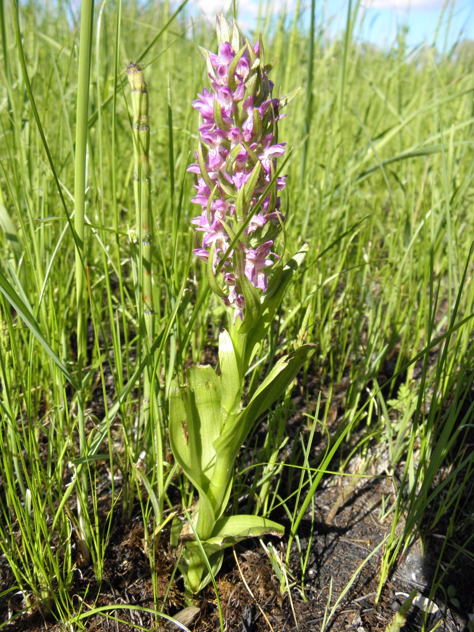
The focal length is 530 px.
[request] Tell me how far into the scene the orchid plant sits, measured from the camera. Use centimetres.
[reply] 22.3
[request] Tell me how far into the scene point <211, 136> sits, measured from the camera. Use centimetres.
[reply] 21.1
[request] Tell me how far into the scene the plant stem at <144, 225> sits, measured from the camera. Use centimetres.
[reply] 25.3
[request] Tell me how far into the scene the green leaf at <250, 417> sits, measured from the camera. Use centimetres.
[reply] 23.6
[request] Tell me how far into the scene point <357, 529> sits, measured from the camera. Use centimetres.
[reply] 29.6
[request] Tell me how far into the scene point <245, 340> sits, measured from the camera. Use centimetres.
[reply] 23.7
